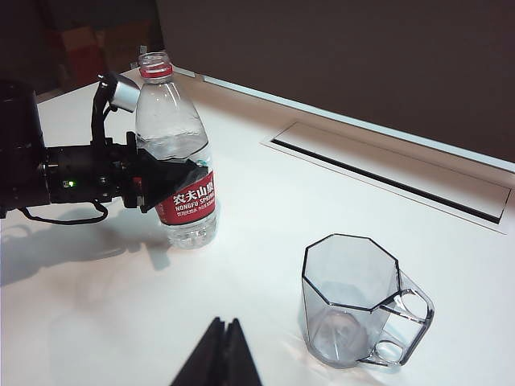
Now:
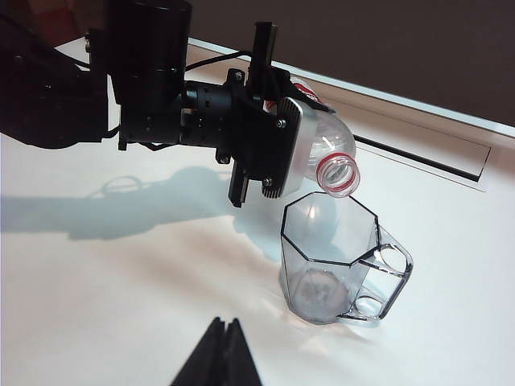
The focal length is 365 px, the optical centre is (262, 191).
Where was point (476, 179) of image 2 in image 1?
[497, 221]
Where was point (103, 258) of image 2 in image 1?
[125, 294]
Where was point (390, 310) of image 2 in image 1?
[412, 356]
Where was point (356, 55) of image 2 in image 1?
[370, 95]
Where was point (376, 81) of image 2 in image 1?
[390, 121]
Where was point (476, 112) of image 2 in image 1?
[491, 152]
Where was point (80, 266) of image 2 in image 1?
[103, 302]
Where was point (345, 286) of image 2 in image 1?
[366, 330]
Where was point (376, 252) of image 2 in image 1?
[396, 297]
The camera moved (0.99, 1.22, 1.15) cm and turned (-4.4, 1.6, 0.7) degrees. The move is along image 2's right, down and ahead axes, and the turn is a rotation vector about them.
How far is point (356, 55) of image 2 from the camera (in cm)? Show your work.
In image 1: (370, 95)
Lens distortion: small
Without the rotation = (370, 95) rotated by (4.4, -1.6, -0.7) degrees = (360, 64)
Shift in y = 64 - 55 = 9 px, too small to triangulate
Depth ≈ 61.8 cm
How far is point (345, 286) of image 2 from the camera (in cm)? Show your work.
In image 1: (366, 330)
Lens distortion: small
Without the rotation = (366, 330) rotated by (4.4, -1.6, -0.7) degrees = (354, 297)
Shift in y = 297 - 286 = 11 px
Pixels from centre = 297 - 191 = 106 px
Depth = (focal length × move down - pixels from centre × move ahead) / shift = (365 × 1.22 - 106 × 1.15) / 11 = (445.3 - 121.9) / 11 = 323.4 / 11 = 29.4 cm
